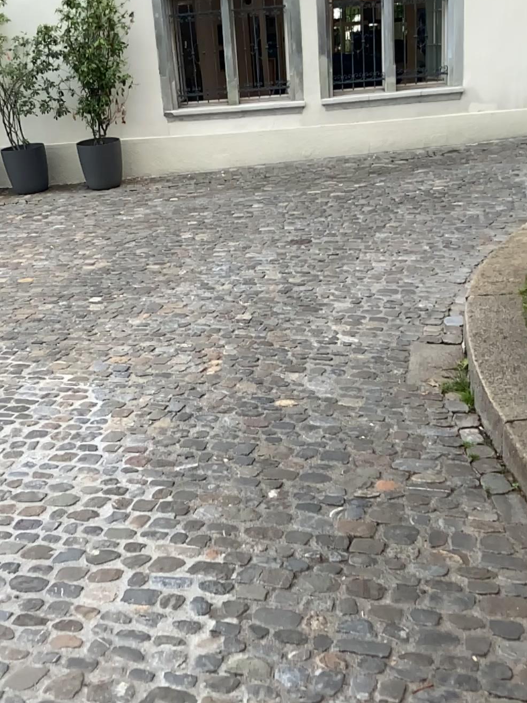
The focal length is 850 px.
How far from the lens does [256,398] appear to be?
402 centimetres

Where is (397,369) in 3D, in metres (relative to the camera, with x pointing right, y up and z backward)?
(0.67, -0.09, -4.30)

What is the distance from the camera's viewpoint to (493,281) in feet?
16.3

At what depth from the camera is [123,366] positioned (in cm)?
456

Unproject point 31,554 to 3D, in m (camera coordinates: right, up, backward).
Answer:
(-0.79, -0.69, -2.86)

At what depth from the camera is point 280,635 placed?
234cm

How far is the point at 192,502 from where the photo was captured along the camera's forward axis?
310 cm

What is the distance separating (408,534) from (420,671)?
0.69m

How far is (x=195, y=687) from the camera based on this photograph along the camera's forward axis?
7.11ft

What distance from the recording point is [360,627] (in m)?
2.35

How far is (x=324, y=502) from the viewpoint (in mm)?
3049

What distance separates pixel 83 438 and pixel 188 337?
4.34 feet

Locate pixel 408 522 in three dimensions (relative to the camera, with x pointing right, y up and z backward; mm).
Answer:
(490, -577, -2879)

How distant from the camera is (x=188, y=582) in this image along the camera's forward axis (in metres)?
2.61
